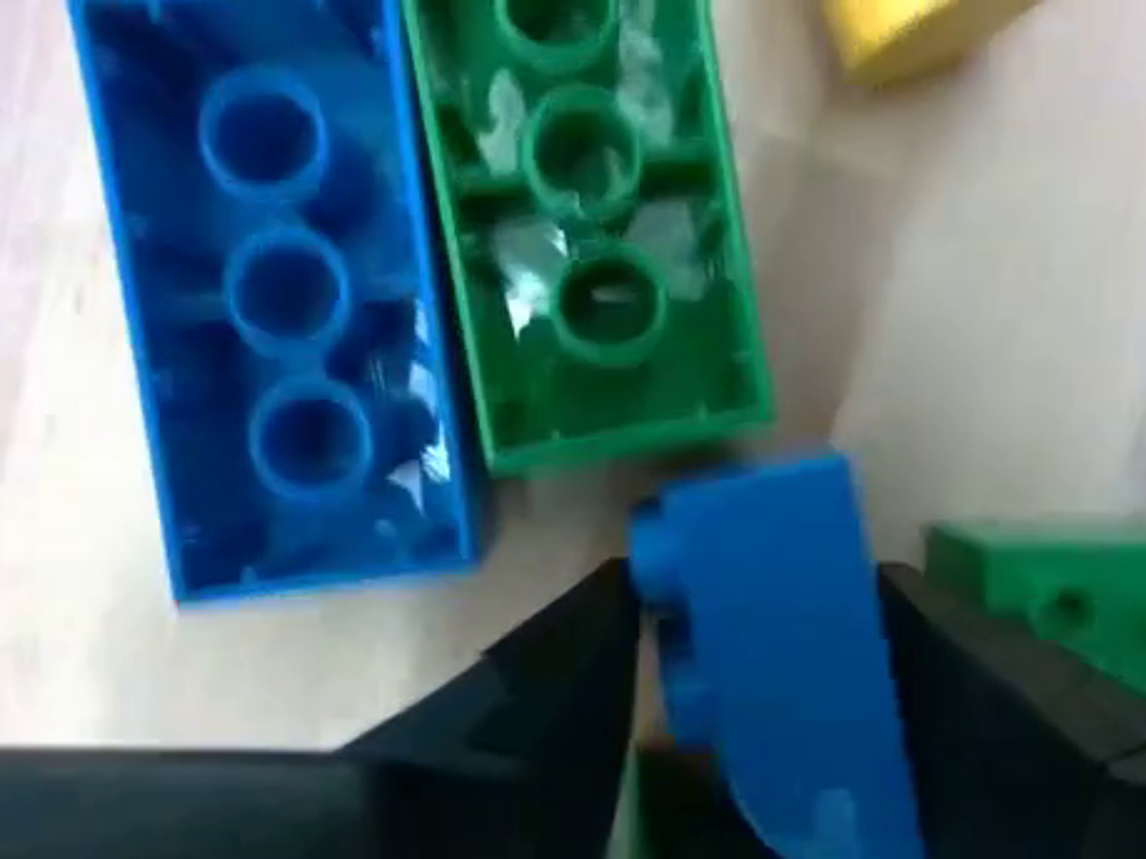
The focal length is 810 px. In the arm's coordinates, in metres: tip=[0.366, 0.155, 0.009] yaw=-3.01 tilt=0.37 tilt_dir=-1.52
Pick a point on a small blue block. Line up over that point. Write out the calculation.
Small blue block: at (772, 635)
Spot straight below the gripper: (760, 597)
Offset right in the image ≈ -0.003 m
Offset up in the image ≈ 0.001 m
Image right, in the arm's axes = (cos(yaw), sin(yaw)) = (cos(-3.01), sin(-3.01)) = (-0.991, -0.131)
Image up, in the arm's axes = (-sin(yaw), cos(yaw)) = (0.131, -0.991)
Move = offset right * image right + offset up * image up = -0.003 * (-0.991, -0.131) + 0.001 * (0.131, -0.991) = (0.003, -0.001) m
Target = tip + move = (0.366, 0.155) + (0.003, -0.001) = (0.369, 0.154) m
Length of the move = sqrt(0.003^2 + (-0.001)^2) = 0.003 m
Lined up before the move (within 0.02 m)? 0.003 < 0.02, so yes
